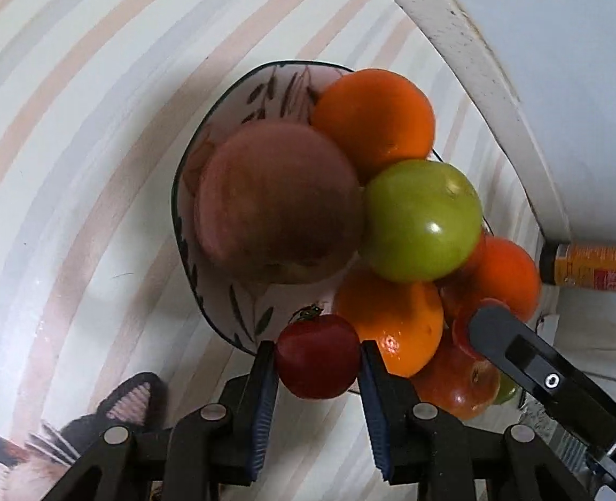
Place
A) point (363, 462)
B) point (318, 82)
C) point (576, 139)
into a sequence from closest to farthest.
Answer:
point (318, 82), point (363, 462), point (576, 139)

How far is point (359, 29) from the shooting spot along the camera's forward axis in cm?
20.1

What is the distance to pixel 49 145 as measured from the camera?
4.37 inches

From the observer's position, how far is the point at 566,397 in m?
0.085

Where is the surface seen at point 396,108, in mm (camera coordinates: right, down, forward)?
(41, -66, 139)

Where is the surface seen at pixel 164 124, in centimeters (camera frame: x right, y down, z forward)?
(-7.0, -6.2, 14.1)

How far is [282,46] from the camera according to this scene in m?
0.172

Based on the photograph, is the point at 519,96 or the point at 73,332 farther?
the point at 519,96

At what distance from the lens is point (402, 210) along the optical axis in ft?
0.412

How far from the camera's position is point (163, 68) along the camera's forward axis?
137mm

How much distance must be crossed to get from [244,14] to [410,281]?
6.98 inches

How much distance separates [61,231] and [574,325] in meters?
0.702

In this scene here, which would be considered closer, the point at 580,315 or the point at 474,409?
the point at 474,409

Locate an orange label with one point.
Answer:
[602,268]

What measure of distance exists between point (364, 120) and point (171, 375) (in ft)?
0.510

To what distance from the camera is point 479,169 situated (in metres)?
0.289

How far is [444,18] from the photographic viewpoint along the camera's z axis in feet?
0.707

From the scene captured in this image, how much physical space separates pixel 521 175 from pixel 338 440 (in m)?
0.365

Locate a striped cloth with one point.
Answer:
(46, 125)
